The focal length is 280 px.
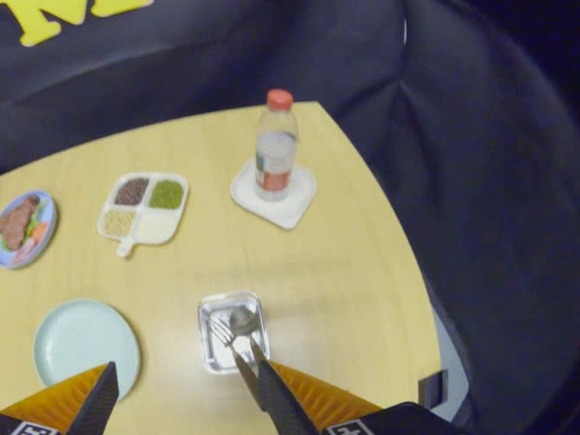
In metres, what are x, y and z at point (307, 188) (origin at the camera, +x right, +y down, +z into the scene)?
(0.034, -0.063, 0.523)

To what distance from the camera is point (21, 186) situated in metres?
0.468

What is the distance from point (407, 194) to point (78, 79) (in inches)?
41.69

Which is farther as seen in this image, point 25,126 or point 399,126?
point 399,126

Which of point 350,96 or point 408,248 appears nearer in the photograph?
point 408,248

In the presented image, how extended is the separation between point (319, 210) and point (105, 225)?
15.47 inches

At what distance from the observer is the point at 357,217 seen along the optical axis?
50.3 cm

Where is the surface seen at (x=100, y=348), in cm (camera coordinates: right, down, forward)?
(-27.5, 23.2, 30.4)

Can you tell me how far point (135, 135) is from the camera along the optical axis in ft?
1.931

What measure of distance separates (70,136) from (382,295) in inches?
35.11

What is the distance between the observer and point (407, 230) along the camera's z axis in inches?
37.29

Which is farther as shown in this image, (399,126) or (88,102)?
(399,126)

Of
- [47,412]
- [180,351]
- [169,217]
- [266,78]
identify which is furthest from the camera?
[266,78]

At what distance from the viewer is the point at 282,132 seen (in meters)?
0.366

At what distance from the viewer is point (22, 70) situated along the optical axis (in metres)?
0.332

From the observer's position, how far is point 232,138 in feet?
1.957

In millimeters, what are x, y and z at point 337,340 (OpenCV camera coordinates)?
(85, 203, 376)

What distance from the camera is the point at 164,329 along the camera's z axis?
35.0 centimetres

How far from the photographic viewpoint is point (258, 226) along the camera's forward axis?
46.9 cm

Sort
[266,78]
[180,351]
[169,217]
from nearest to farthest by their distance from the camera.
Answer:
[180,351], [169,217], [266,78]

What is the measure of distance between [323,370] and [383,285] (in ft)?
0.596

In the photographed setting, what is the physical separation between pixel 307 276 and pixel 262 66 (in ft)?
2.066

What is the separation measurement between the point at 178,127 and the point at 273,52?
0.361 meters
